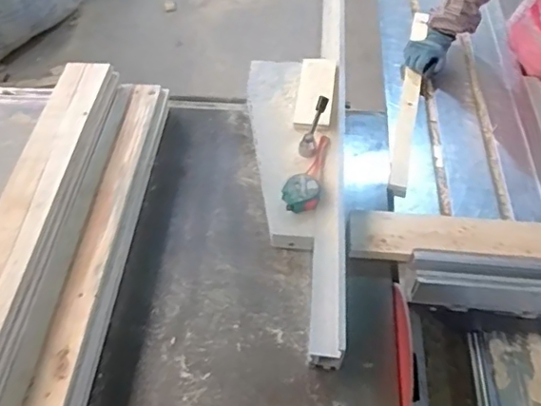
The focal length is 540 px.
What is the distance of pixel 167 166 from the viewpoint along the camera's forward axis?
40.06 inches

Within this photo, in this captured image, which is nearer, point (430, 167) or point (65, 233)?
point (65, 233)

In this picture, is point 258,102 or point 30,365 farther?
point 258,102

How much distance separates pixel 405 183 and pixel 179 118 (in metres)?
0.464

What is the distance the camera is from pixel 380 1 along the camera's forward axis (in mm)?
1379

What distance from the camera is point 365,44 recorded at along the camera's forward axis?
202.4 centimetres

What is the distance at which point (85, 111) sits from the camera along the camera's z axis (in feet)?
2.872

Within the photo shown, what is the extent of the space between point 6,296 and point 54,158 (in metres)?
0.242

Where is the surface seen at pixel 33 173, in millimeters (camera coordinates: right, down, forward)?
(-359, -44, 791)

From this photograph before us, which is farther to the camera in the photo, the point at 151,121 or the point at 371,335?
the point at 151,121

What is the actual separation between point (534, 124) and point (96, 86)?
0.874 m

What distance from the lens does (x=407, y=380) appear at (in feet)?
2.602

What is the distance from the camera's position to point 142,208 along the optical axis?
94.0 centimetres

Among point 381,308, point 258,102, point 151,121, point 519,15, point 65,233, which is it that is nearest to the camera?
point 65,233

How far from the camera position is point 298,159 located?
1.004 m

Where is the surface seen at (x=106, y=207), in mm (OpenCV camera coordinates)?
(-262, 8, 845)

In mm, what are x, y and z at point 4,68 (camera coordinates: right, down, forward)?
(-889, -448, 1725)

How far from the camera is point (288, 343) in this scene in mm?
830

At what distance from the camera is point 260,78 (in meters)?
1.114

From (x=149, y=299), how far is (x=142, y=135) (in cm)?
29.9

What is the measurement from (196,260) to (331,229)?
23.2 centimetres

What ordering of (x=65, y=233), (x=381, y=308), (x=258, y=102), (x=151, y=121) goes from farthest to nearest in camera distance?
1. (x=258, y=102)
2. (x=151, y=121)
3. (x=381, y=308)
4. (x=65, y=233)

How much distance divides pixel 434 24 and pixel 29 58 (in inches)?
54.01
